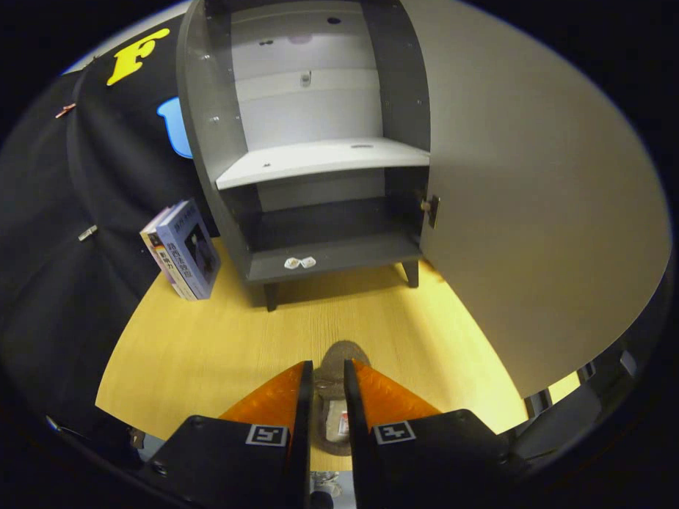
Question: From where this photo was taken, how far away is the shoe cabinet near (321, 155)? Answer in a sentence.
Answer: The z-distance from the camera to the shoe cabinet near (321, 155) is 14.5 inches.

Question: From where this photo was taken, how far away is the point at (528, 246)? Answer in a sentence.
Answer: The z-distance from the camera to the point at (528, 246) is 7.4 inches.

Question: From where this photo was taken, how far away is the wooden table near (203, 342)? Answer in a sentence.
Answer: The z-distance from the camera to the wooden table near (203, 342) is 16.7 inches.

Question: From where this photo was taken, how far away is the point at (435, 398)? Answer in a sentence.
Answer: The z-distance from the camera to the point at (435, 398) is 12.4 inches.

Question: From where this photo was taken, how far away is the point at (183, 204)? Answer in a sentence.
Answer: The z-distance from the camera to the point at (183, 204) is 19.4 inches.

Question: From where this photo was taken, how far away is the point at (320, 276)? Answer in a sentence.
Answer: The z-distance from the camera to the point at (320, 276) is 23.3 inches.

